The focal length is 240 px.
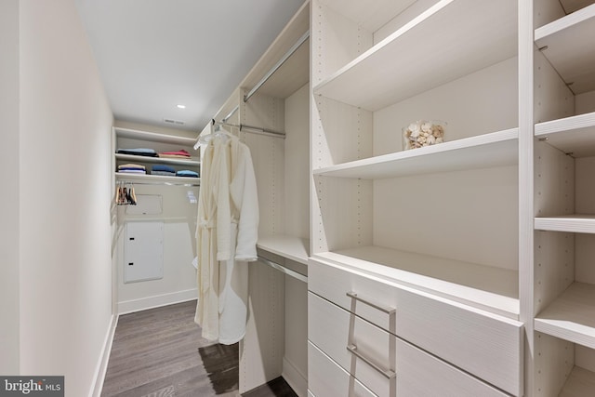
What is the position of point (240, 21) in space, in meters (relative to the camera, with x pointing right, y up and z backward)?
(-0.36, 1.11, -1.52)

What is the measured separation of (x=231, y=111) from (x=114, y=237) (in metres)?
2.30

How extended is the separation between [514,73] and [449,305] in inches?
29.9

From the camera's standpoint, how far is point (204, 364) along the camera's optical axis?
2145 millimetres

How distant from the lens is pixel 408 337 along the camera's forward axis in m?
0.67

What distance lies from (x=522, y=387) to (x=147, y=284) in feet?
12.9

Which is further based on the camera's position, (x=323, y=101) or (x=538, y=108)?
(x=323, y=101)

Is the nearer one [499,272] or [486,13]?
[486,13]

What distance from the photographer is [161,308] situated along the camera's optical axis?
335 centimetres

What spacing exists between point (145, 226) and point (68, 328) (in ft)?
7.75

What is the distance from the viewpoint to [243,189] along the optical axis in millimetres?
1614

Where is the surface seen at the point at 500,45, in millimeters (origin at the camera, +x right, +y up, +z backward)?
(628, 474, -748)

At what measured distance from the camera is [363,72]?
0.92 meters

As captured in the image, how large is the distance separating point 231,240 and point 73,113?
1163 mm

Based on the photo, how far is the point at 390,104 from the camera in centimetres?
118

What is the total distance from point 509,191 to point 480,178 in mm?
96

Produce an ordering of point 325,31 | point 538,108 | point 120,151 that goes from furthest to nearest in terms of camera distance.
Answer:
point 120,151 > point 325,31 > point 538,108

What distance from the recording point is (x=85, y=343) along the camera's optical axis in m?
1.55

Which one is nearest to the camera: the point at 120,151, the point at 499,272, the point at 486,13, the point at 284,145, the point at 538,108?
the point at 538,108

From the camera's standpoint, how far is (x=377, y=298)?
749mm

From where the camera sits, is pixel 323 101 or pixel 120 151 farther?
pixel 120 151

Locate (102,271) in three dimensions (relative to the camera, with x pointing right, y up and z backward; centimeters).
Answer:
(-184, -69, -228)

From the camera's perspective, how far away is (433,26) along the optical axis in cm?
70
